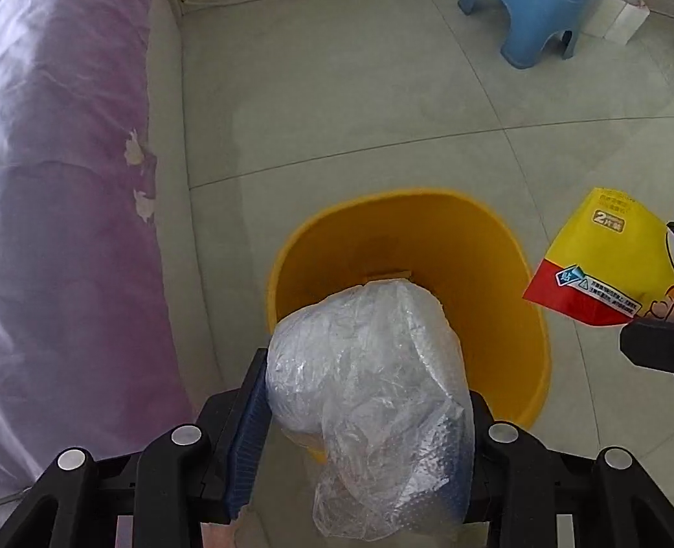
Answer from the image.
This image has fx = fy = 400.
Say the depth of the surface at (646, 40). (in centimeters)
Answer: around 88.8 cm
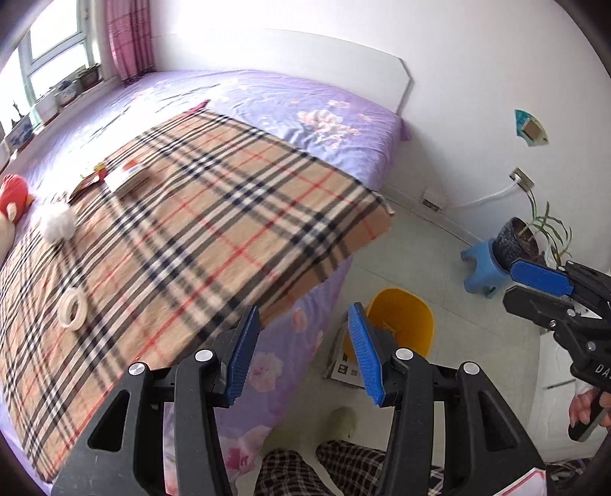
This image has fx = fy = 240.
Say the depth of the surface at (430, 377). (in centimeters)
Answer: around 6.1 cm
